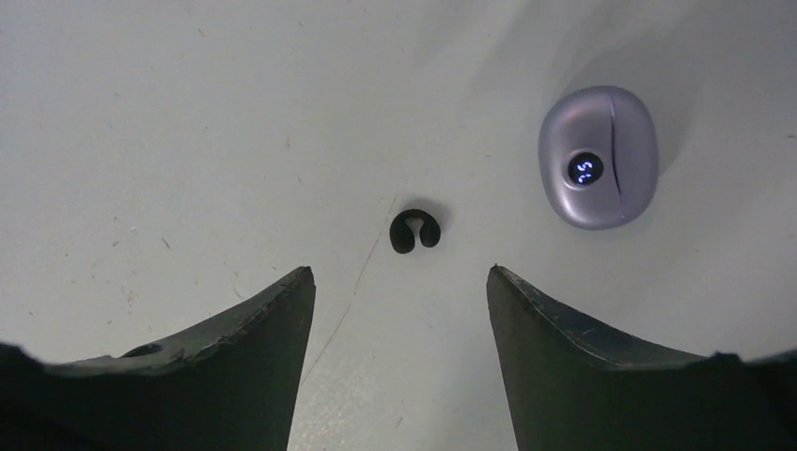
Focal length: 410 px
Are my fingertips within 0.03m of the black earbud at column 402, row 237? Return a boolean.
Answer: false
